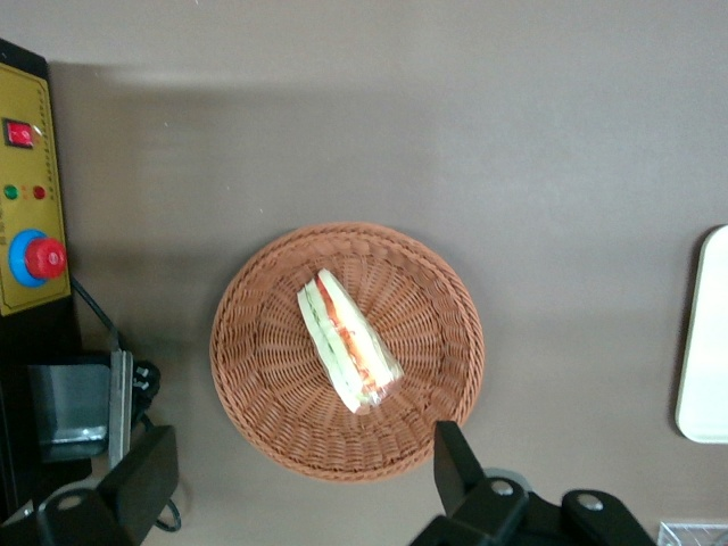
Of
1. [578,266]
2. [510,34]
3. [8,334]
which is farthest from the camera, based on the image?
[578,266]

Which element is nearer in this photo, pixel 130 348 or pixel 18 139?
pixel 18 139

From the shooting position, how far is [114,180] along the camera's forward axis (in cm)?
49.5

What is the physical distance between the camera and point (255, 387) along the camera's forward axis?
0.510m

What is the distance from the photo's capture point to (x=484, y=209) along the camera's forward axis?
0.497m

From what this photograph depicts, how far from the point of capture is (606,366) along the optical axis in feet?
1.733

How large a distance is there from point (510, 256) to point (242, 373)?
33.3cm

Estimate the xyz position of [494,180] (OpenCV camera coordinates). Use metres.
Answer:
(0.142, -0.110, 0.491)

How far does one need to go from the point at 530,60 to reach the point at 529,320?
0.940 ft

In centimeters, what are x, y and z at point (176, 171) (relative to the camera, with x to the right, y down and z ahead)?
(-21.3, -12.1, 49.3)

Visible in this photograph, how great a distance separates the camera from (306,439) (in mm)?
517

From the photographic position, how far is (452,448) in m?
0.126

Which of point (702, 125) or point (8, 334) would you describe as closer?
point (8, 334)

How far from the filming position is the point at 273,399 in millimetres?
522

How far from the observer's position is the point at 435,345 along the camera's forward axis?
1.674 ft

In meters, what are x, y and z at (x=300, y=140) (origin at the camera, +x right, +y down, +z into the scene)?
(-0.073, -0.152, 0.486)

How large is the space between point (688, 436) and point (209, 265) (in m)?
0.612

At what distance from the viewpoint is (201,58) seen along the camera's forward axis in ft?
1.548

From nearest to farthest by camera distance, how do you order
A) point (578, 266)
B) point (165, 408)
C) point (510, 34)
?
point (510, 34), point (578, 266), point (165, 408)

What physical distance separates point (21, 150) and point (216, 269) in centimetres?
21.6

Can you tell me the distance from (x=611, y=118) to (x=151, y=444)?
0.530 m

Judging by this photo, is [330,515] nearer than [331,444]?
No

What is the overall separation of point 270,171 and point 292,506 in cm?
42.1
